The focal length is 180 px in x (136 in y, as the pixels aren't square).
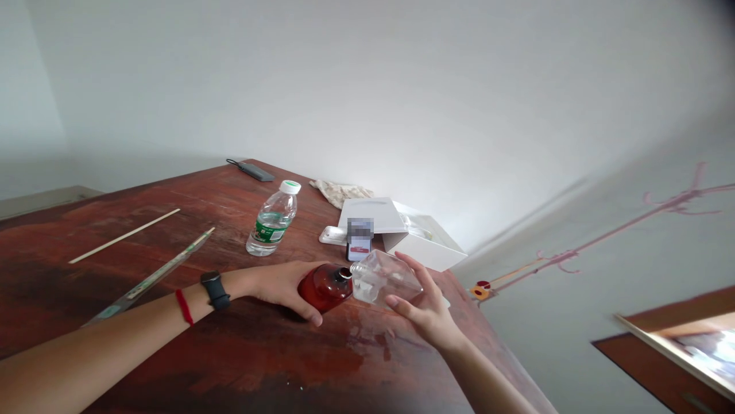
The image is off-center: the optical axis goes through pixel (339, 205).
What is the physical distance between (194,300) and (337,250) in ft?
1.080

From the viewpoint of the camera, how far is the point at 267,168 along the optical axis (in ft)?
2.694

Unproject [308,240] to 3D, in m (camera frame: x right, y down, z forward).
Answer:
(-0.084, 0.125, 0.487)

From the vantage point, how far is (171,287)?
256 mm

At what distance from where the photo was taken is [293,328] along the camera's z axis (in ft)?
0.916

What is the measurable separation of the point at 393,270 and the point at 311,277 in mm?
121

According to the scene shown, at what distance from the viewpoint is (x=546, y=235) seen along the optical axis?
1011 mm

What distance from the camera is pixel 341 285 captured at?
266mm

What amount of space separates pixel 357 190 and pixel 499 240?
1.000 m

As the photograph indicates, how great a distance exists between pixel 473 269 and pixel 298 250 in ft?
4.499

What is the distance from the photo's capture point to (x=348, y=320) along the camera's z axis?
0.325 meters

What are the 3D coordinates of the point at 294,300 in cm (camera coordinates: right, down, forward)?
(-6.2, 17.1, 24.5)

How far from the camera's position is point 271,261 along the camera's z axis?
380 mm

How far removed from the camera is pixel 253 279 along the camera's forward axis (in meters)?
0.250

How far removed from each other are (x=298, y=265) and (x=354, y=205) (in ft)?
1.454

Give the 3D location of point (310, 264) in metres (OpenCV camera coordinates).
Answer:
(-0.049, 0.129, 0.302)

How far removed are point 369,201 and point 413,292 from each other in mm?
532

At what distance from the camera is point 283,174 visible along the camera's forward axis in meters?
0.831
